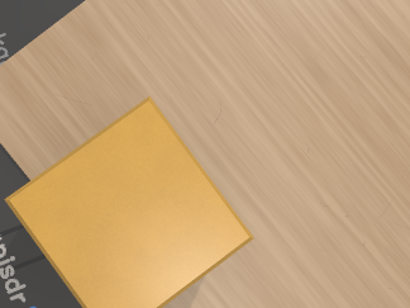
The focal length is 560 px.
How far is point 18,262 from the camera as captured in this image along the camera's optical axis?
0.250 metres

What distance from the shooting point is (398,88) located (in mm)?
289

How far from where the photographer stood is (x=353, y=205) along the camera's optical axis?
0.277m

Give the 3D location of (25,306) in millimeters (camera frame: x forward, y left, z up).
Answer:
(248, 83, -70)

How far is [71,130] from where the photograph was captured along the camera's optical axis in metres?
0.261

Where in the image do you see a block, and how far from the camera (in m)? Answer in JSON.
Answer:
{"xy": [129, 219], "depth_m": 0.196}

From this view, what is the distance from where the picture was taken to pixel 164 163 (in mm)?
201

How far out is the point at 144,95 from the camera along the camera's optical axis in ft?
0.883

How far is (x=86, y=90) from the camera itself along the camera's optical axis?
0.870ft

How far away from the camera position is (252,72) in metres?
0.279
